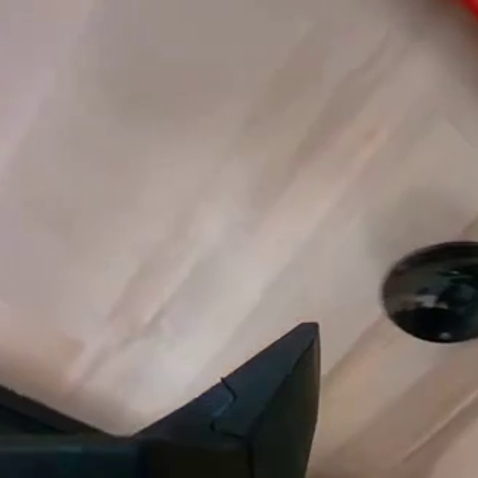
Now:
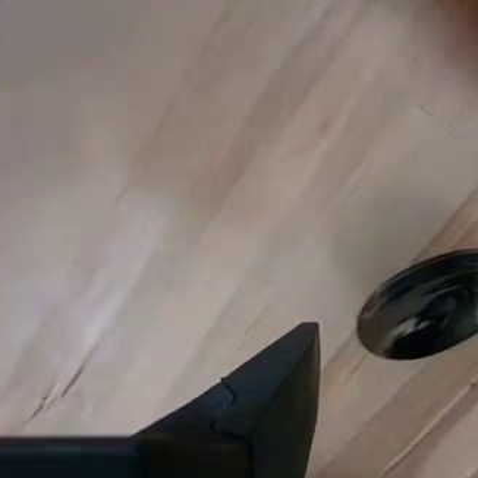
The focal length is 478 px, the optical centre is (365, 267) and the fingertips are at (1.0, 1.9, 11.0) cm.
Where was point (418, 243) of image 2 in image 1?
[441, 238]
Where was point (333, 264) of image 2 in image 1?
[368, 247]
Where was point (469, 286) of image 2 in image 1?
out of view
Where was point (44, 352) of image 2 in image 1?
[135, 296]
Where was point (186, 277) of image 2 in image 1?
[251, 246]
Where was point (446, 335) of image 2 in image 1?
[463, 325]
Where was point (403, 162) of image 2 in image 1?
[434, 168]
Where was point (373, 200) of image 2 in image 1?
[406, 197]
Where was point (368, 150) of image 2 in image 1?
[405, 156]
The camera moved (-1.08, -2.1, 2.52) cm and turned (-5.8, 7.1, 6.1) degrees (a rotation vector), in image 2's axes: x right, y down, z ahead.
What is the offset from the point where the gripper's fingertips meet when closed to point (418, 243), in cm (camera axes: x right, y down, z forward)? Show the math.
Match in image 1: (441, 238)
Lens distortion: small
With the camera's turn undone = (441, 238) rotated by (5.8, -7.1, -6.1) degrees = (376, 185)
Disparity in y = 185 − 243 = -58 px
Pixels from centre = 185 − 267 = -82 px
Depth = (focal length × move down − pixels from centre × move ahead) ÷ disparity = (478 × (-2.1) − (-82) × 2.52) ÷ (-58) = (-1003.8 − (-206.64)) ÷ (-58) = -797.16 ÷ (-58) = 13.7 cm
Right of the camera = (x − centre x) × depth ÷ focal length = (418 − 365) × 13.7 ÷ 478 = 1.5 cm
Down from the camera = (y − centre y) × depth ÷ focal length = (243 − 267) × 13.7 ÷ 478 = -0.7 cm
Offset = (right, down, depth) − fingertips = (1.5, -0.7, 13.7) − (1.0, 1.9, 11.0) = (0.5, -2.6, 2.7) cm
Would closing now pinch that exact spot? no
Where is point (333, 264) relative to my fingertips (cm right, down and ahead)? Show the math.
Match in image 1: (368, 247)
Lens distortion: small
With the camera's turn undone = (368, 247) rotated by (5.8, -7.1, -6.1) degrees = (304, 201)
Disparity in y = 201 − 264 = -63 px
Pixels from centre = 201 − 267 = -66 px
Depth = (focal length × move down − pixels from centre × move ahead) ÷ disparity = (478 × (-2.1) − (-66) × 2.52) ÷ (-63) = (-1003.8 − (-166.32)) ÷ (-63) = -837.48 ÷ (-63) = 13.3 cm
Right of the camera = (x − centre x) × depth ÷ focal length = (333 − 365) × 13.3 ÷ 478 = -0.9 cm
Down from the camera = (y − centre y) × depth ÷ focal length = (264 − 267) × 13.3 ÷ 478 = -0.1 cm
Offset = (right, down, depth) − fingertips = (-0.9, -0.1, 13.3) − (1.0, 1.9, 11.0) = (-1.9, -2.0, 2.3) cm
Would closing now pinch that exact spot? no
